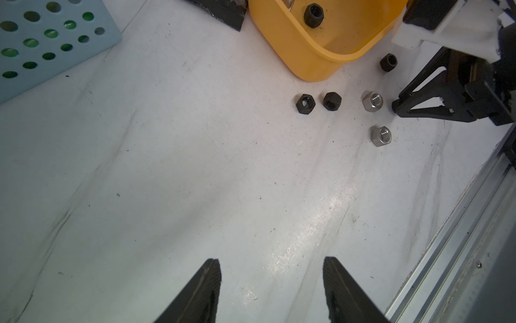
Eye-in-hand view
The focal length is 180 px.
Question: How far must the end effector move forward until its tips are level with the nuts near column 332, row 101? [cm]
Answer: 17.5 cm

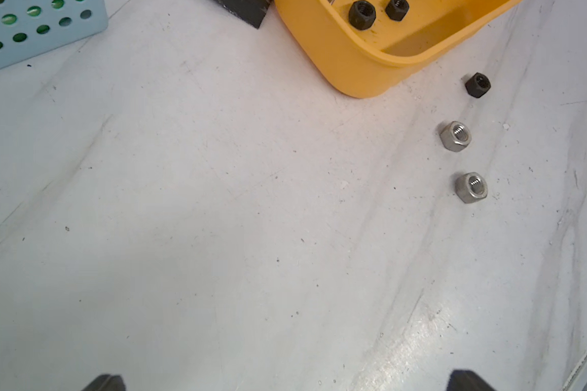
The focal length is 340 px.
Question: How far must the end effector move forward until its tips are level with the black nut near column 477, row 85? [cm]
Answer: 28.8 cm

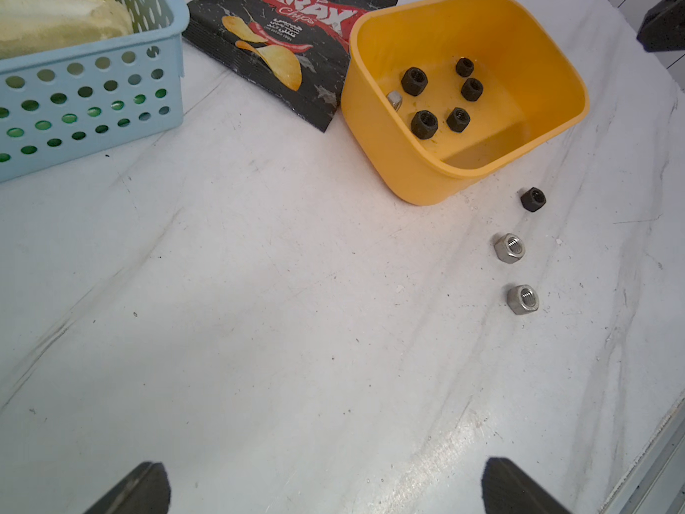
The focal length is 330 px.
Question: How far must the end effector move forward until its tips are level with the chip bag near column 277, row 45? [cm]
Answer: 30.4 cm

